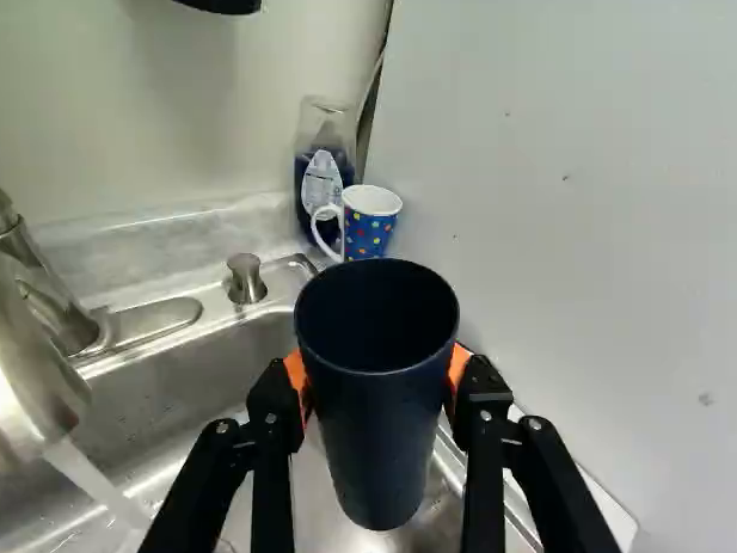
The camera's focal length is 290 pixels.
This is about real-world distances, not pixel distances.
(1) If I drew a straight line from the spot at x=201, y=155 to the spot at x=146, y=65, how long would it be? Tell me briefly.
Solution: About 0.102 meters apart.
(2) Camera-to-spot at x=234, y=508 range? Tell me briefly.
Solution: Approximately 0.396 meters.
(3) Say whether the spot at x=302, y=200 is located less than 0.6 meters from the camera that shot this.
Solution: Yep.
(4) 0.2 meters — is the spot at x=201, y=155 closer than that to the camera?
Solution: Nope.
(5) The spot at x=653, y=53 and the spot at x=296, y=250: which is further from the camera? Answer in a sentence.
Solution: The spot at x=296, y=250 is further away.
(6) the depth at the spot at x=584, y=455? Tell me briefly.
Solution: Close to 0.306 meters.
(7) distance camera the spot at x=146, y=65
Tell me briefly.
Solution: 0.304 meters.
